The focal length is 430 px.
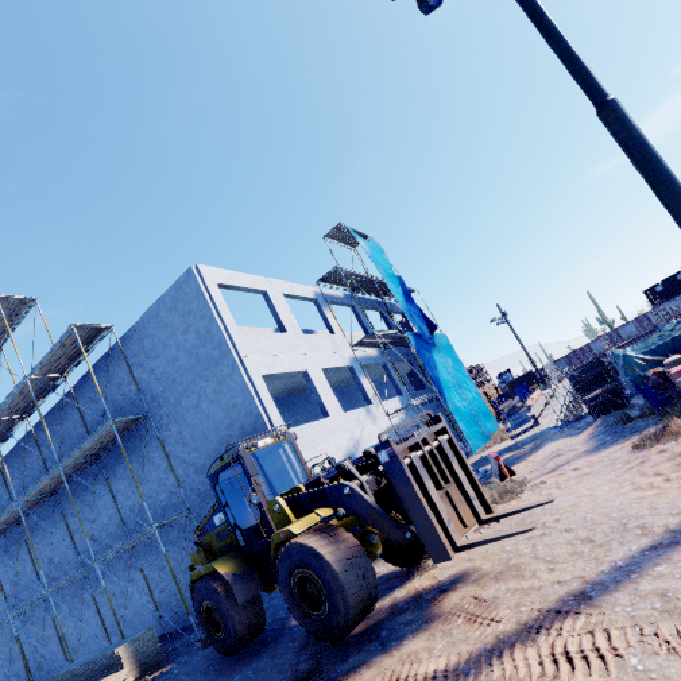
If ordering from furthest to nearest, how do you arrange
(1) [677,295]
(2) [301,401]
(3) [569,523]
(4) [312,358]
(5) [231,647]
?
1. (1) [677,295]
2. (2) [301,401]
3. (4) [312,358]
4. (5) [231,647]
5. (3) [569,523]

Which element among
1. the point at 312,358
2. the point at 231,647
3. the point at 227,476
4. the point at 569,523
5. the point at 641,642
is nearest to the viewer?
the point at 641,642

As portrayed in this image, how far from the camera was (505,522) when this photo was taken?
9.41 m

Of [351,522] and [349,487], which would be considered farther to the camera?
[351,522]

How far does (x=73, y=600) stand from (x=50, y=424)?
8658 millimetres

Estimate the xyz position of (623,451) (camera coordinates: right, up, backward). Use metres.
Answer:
(6.77, -2.68, -9.83)

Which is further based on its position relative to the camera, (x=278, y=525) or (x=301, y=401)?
(x=301, y=401)

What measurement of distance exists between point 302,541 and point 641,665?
5390 millimetres

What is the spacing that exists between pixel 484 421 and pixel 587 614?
24.4 metres

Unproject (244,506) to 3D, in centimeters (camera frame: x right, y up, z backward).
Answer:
(-253, -444, -1123)

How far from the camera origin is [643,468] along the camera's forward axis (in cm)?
801

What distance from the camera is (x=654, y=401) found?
1128 cm

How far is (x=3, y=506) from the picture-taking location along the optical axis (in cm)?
2385

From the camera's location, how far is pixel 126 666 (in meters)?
12.3

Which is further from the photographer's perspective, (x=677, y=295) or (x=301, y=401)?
(x=677, y=295)

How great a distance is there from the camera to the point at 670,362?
31.9ft

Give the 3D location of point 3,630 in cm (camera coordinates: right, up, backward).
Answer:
(-1916, -1660, -2423)

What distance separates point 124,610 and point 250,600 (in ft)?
42.5

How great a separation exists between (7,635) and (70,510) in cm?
1097

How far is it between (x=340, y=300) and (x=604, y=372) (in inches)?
551

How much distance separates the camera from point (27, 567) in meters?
22.7

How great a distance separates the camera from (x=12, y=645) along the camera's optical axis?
77.9ft

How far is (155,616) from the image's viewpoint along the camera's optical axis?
694 inches
